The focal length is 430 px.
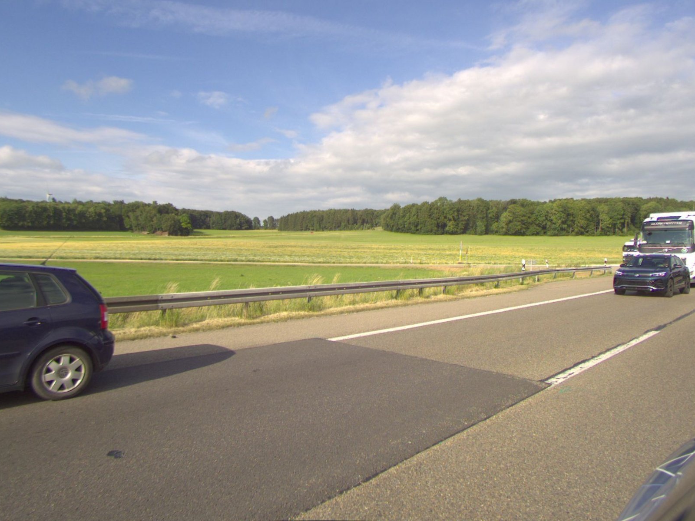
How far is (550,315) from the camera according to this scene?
37.3 feet

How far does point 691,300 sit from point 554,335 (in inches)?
412

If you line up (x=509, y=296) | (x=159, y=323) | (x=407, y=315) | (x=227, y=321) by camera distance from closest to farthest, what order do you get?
(x=159, y=323), (x=227, y=321), (x=407, y=315), (x=509, y=296)

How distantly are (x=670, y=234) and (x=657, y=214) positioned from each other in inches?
52.8

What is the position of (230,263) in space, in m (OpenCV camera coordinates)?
(-17.92, 0.43, 65.03)

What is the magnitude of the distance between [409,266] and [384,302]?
48987mm

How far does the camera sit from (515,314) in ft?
38.7

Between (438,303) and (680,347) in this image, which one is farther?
(438,303)

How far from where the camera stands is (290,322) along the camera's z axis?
993 centimetres

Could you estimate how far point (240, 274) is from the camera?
49238 millimetres

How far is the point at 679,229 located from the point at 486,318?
18596 mm

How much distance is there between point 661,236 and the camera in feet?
80.1

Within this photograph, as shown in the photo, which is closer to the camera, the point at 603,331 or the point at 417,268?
the point at 603,331

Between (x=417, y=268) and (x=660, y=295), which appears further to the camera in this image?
(x=417, y=268)

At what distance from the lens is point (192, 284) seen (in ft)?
118

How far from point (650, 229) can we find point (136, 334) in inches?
1017

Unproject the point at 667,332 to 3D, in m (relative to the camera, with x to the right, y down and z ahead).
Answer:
(6.21, 1.35, 8.77)

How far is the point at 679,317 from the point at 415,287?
7.25m

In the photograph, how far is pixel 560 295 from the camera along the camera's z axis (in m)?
17.3

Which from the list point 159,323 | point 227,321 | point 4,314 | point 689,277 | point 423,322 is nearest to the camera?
point 4,314

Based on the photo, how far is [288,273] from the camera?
2035 inches

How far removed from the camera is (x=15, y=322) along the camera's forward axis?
4.11 m

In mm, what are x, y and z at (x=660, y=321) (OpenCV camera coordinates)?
(7254, 1354, 10473)
